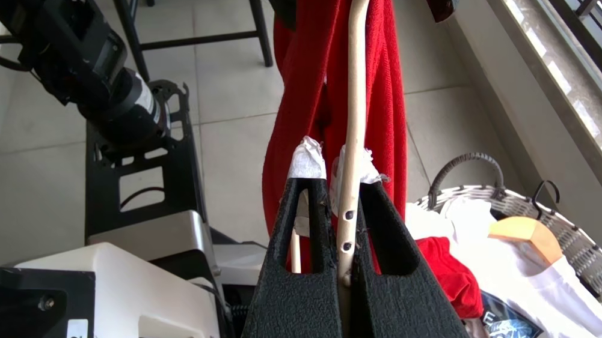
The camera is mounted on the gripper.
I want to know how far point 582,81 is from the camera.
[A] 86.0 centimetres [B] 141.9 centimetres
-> [A] 86.0 centimetres
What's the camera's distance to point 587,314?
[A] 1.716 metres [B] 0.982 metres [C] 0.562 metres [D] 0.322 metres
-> [C] 0.562 metres
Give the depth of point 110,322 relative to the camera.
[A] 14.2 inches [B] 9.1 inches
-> [B] 9.1 inches
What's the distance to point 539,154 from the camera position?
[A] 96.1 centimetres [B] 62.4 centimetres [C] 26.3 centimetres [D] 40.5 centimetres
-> [A] 96.1 centimetres
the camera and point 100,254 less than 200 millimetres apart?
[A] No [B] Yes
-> [A] No
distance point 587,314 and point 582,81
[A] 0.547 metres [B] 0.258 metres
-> [A] 0.547 metres
